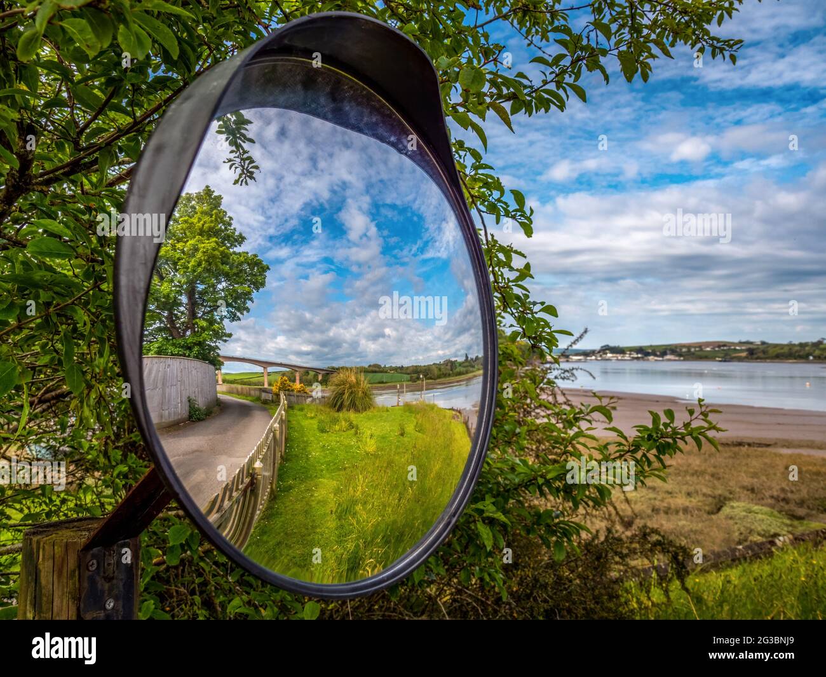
**Question:** What's the real length of the convex traffic mirror at pixel (x=310, y=307), longest dimension?
[1] 112.0 cm [2] 65.6 cm
**Answer:** [2] 65.6 cm

**Question:** How far is the convex traffic mirror at pixel (x=310, y=307) from where the picture was taken?
[1] 70.5 cm [2] 48.5 cm [3] 33.3 cm
**Answer:** [1] 70.5 cm

